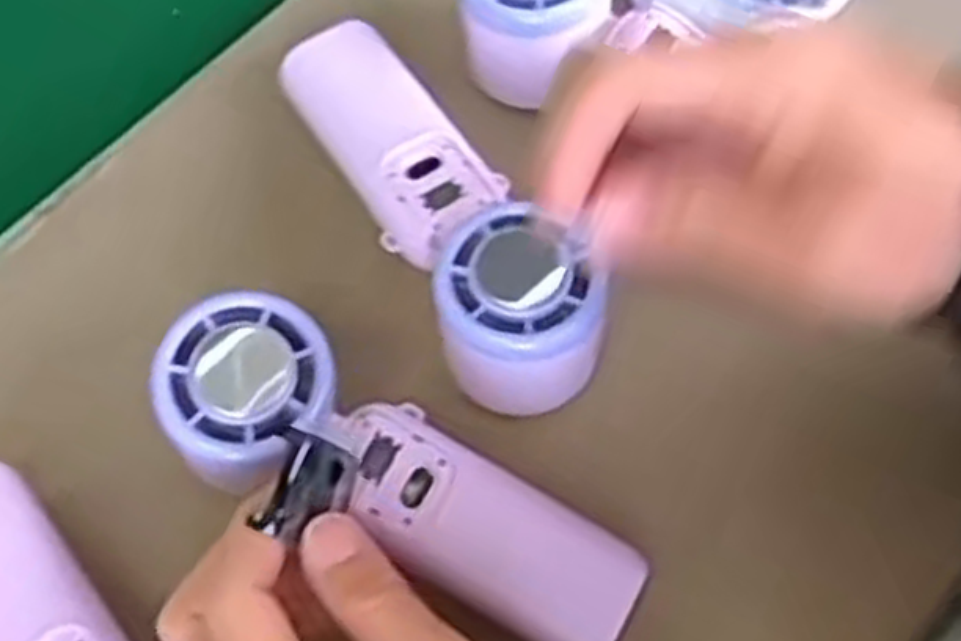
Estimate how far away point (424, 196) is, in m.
0.388
